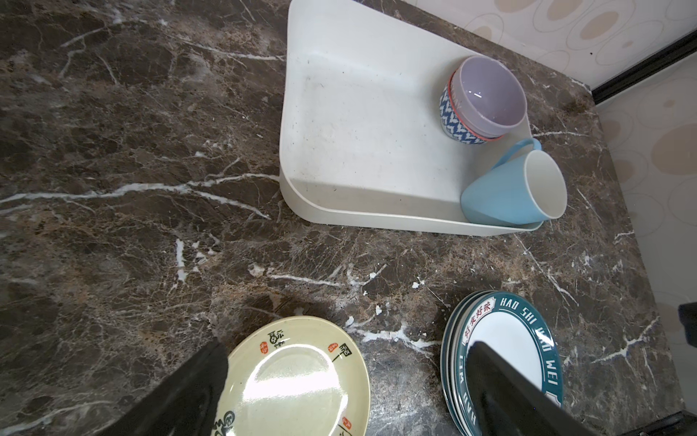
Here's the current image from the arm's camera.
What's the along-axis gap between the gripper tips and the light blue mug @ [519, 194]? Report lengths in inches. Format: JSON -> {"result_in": 8.1}
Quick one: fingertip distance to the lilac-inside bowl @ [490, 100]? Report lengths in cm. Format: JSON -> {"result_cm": 43.3}
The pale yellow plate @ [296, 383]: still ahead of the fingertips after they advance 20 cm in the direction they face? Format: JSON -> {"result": false}
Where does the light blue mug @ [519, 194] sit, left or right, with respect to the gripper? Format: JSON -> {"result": "right"}
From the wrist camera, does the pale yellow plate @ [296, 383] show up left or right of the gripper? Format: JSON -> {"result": "left"}
